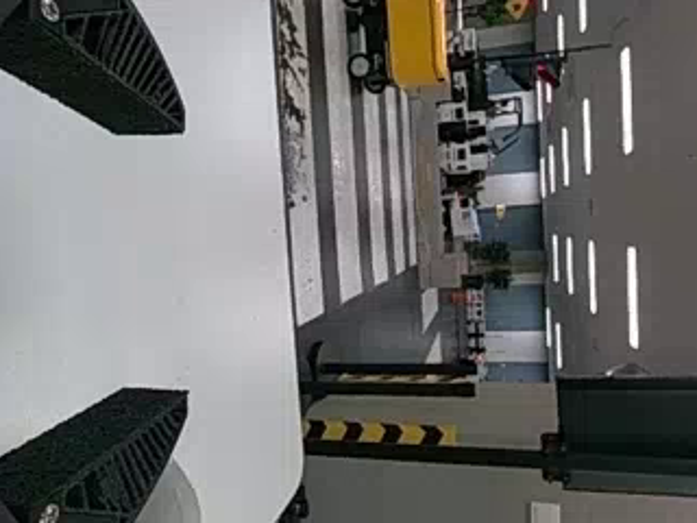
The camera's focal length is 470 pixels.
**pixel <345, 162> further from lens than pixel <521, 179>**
nope

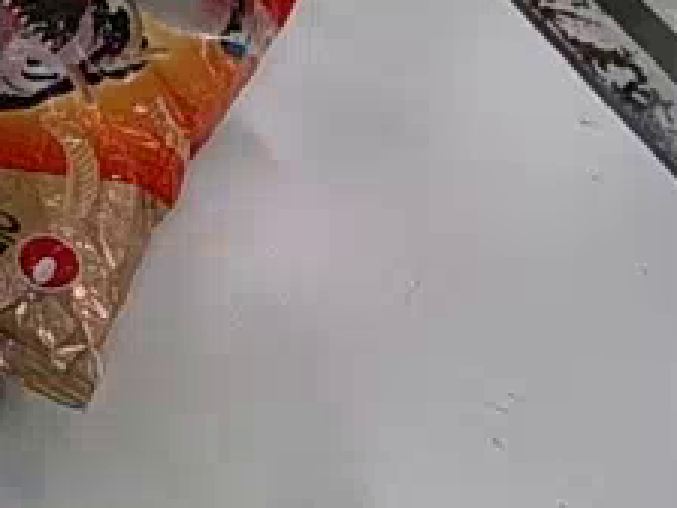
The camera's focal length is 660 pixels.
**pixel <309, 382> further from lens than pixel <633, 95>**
nope

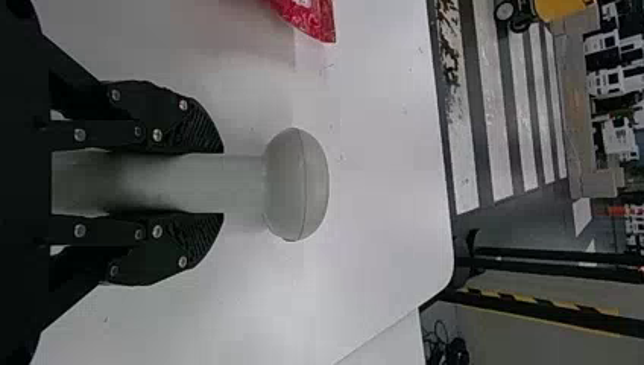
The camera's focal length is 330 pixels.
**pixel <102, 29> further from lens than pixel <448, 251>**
nope

